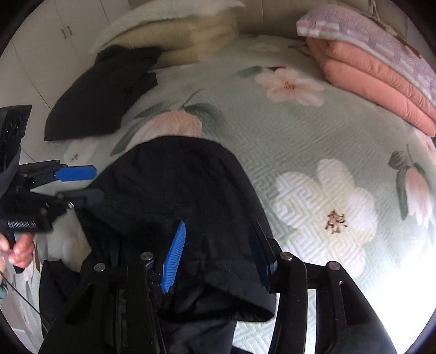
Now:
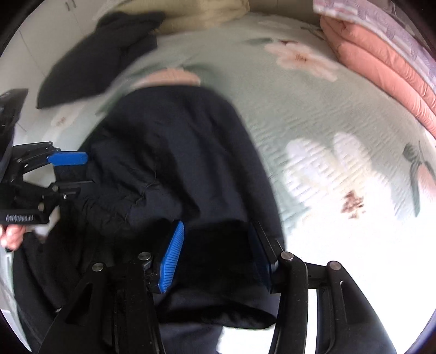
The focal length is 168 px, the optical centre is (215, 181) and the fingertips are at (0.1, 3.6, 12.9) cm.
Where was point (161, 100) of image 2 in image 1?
[168, 146]
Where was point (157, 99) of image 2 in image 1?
[165, 146]
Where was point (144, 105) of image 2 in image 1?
[154, 150]
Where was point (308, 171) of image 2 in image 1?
[295, 200]
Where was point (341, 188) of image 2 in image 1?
[323, 210]
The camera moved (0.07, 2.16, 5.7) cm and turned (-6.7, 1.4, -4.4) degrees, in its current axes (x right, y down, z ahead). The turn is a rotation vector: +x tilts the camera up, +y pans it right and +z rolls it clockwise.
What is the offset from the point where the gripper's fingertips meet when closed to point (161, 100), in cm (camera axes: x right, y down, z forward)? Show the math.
Same point in image 1: (168, 146)
Lens distortion: too large to triangulate
Depth ~ 16.4 cm
Right of the camera ~ -6.1 cm
Down from the camera ~ -9.1 cm
From the fingertips = (right, down, depth) - fingertips = (-6.1, -9.1, 16.4) - (0.1, 3.6, 12.9) = (-6.2, -12.7, 3.5) cm
Would the fingertips close on that exact spot? no
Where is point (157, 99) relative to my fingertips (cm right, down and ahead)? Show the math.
Same point in image 1: (165, 146)
Lens distortion: too large to triangulate
Depth ~ 16.5 cm
Right of the camera ~ -6.5 cm
Down from the camera ~ -9.2 cm
From the fingertips = (right, down, depth) - fingertips = (-6.5, -9.2, 16.5) - (0.1, 3.6, 12.9) = (-6.6, -12.8, 3.6) cm
Would the fingertips close on that exact spot? no
